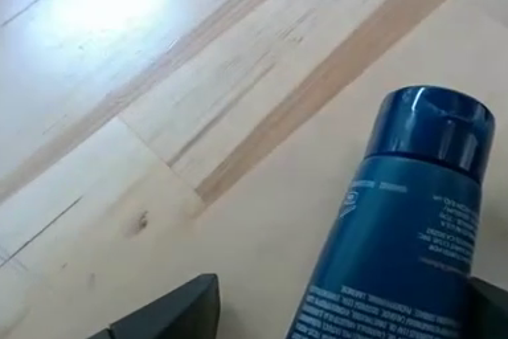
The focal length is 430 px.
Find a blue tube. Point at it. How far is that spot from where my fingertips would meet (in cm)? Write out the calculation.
Where the fingertips would meet: pixel (338, 303), depth ≈ 11.0 cm
Blue tube: pixel (382, 305), depth ≈ 8.7 cm
Forward = object depth - fingertip depth = 8.7 - 11.0 = -2.3 cm
Right of the fingertips ≈ 0.7 cm
Down from the fingertips ≈ -0.4 cm
Total distance = √(forward² + right² + down²) = √((-2.3)² + 0.7² + (-0.4)²) = 2.4 cm
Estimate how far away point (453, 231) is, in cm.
9.2
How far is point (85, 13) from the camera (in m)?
0.141
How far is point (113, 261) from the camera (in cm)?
11.3
